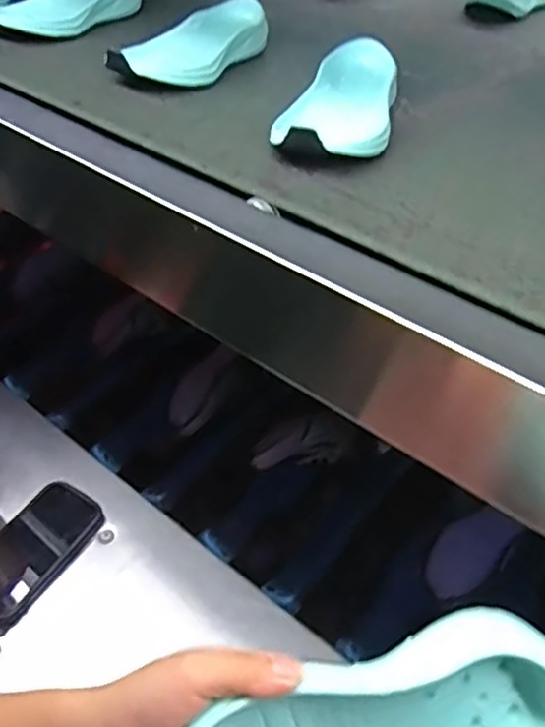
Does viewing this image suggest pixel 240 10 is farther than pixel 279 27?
No

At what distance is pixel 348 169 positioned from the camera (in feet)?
1.687

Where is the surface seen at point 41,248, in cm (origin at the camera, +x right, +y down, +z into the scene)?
(-38.2, -19.1, 108.2)

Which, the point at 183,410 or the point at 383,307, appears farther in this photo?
the point at 183,410

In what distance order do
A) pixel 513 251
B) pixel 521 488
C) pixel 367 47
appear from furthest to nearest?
pixel 367 47, pixel 521 488, pixel 513 251

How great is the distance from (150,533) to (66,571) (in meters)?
0.096

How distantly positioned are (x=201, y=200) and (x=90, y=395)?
0.540 m

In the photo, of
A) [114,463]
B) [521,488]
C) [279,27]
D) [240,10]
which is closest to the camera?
[521,488]

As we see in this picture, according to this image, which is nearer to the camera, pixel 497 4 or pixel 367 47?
pixel 367 47

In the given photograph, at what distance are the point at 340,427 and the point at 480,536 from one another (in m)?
0.196

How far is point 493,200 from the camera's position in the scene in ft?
1.592

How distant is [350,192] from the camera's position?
489 millimetres

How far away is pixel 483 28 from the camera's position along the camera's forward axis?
79.6cm

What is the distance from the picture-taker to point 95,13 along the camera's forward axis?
708 mm

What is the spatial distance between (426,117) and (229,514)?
1.621 ft

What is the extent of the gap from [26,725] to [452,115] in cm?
54.2

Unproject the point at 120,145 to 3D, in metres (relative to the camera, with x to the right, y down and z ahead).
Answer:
(-0.121, -0.174, 0.521)

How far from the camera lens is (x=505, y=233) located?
0.459 meters

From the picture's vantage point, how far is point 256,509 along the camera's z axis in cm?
83.0

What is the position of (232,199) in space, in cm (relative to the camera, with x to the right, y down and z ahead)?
(-2.9, -11.7, 47.4)

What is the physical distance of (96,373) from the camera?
3.138 feet

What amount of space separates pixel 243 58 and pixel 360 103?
0.169 meters

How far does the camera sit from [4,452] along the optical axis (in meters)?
0.792
